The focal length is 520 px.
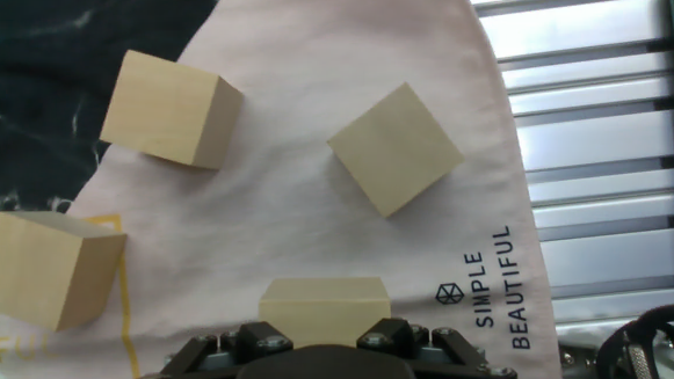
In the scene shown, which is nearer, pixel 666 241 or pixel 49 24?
pixel 666 241

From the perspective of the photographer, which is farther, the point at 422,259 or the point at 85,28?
the point at 85,28

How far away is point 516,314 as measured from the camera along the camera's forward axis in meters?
0.35

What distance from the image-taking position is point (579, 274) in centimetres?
35.8

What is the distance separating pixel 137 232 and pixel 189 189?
1.93 inches

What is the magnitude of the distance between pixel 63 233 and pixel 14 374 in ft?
0.46

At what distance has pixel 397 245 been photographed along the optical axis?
36.3 cm

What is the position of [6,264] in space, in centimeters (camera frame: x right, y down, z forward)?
(-20.4, 4.7, 32.5)

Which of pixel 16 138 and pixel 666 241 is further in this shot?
pixel 16 138

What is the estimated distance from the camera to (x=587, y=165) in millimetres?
360

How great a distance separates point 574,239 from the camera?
0.36 m

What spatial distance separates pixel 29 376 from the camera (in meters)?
0.38

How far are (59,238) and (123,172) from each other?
7.2 centimetres

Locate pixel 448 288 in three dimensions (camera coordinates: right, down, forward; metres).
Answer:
(0.075, 0.066, 0.354)

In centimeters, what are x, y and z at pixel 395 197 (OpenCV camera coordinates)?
(3.4, 0.5, 30.7)

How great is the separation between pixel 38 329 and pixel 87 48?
208 millimetres

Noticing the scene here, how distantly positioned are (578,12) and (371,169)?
0.19m

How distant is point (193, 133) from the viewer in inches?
12.53

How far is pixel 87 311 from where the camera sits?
1.165 ft

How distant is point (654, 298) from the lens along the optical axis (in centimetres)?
35.4

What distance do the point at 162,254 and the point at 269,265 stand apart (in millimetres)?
78
